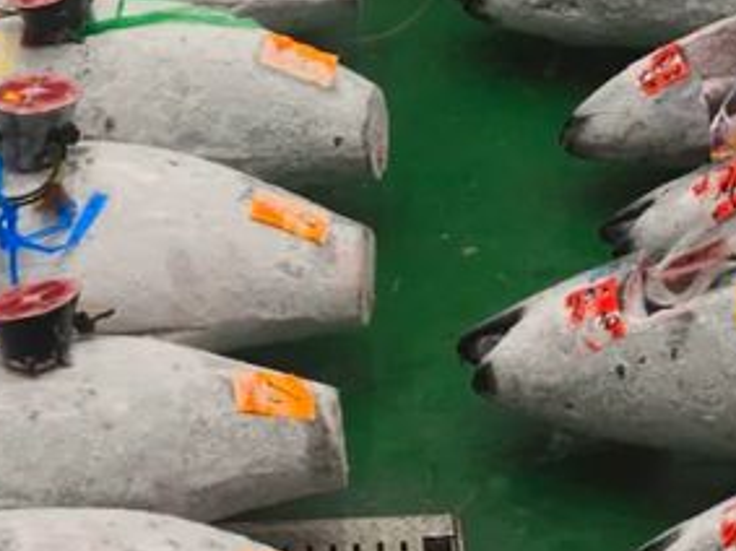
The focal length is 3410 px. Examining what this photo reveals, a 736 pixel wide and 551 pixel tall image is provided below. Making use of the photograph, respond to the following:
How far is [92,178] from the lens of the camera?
6091 mm

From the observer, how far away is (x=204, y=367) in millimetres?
5815

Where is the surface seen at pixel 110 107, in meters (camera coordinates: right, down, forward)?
(-0.48, -0.32, 6.41)

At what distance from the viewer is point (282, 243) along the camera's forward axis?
6148mm

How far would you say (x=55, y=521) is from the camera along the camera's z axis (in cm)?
546

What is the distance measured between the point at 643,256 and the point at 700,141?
0.62m

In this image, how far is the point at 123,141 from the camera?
6.39 metres

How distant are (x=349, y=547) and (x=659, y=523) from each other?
55 cm

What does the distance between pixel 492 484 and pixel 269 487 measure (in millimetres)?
508

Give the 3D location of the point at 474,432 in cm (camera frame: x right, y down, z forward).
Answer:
(20, 29, 625)

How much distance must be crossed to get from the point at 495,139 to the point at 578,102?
0.22 meters

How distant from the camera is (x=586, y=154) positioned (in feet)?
21.8

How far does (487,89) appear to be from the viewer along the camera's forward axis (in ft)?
23.4

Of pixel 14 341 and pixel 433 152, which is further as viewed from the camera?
pixel 433 152

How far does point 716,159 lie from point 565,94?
2.63ft

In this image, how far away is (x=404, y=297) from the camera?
6569 millimetres

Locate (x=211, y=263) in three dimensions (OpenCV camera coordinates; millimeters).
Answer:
(-277, -21, 6072)

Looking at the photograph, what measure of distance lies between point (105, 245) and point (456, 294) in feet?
2.73

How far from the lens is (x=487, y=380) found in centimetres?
603
